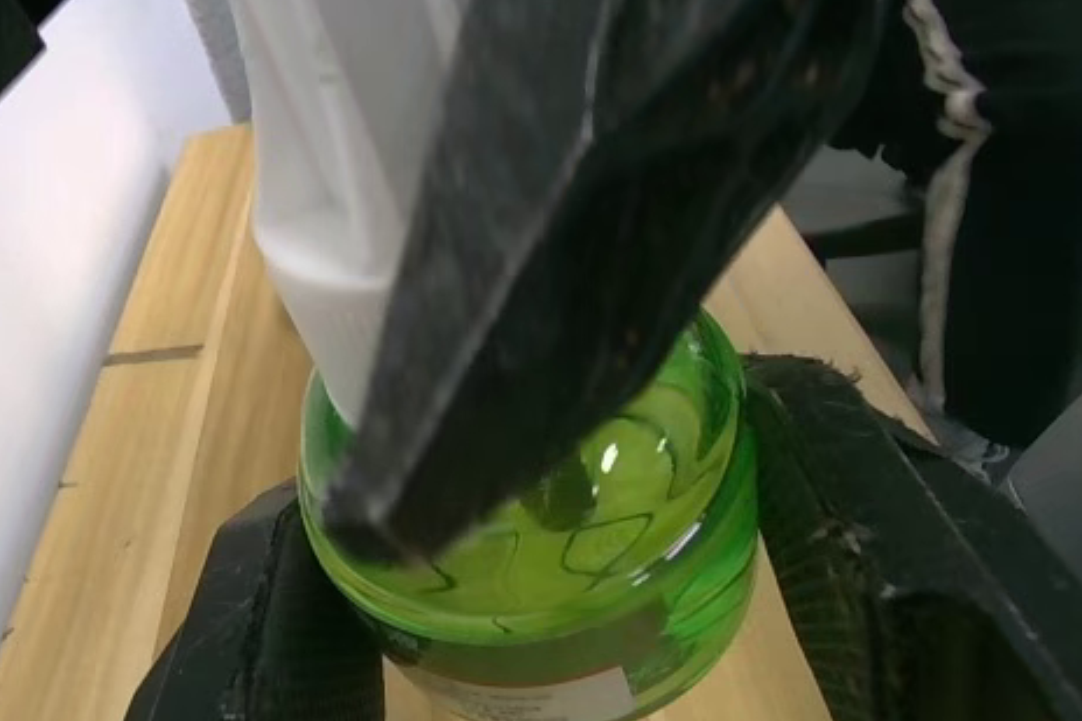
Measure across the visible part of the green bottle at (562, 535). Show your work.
Physical span ≈ 3.8 cm
Opposite edges: (326, 575), (756, 503)
Span in pixels = √((756 - 326)² + (575 - 503)²) = 436 px
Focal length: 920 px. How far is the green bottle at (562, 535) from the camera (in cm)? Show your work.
Distance = focal length × physical span / span in pixels = 920 × 3.8 / 436 = 8.0 cm
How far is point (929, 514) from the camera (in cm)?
6.5
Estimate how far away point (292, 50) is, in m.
0.058
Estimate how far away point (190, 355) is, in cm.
39.8
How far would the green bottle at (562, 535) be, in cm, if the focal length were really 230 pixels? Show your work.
Distance = focal length × physical span / span in pixels = 230 × 3.8 / 436 = 2.0 cm
